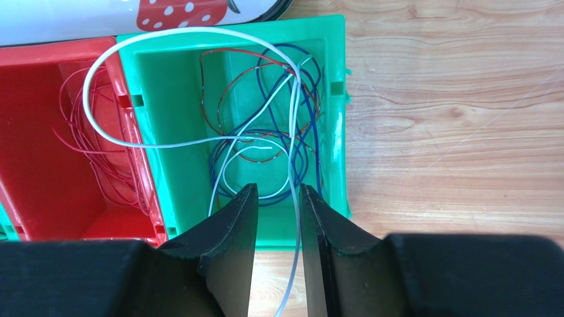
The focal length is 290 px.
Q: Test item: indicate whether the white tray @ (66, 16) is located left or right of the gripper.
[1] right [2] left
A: [2] left
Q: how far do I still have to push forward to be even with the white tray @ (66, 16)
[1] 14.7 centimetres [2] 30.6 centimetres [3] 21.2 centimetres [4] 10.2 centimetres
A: [1] 14.7 centimetres
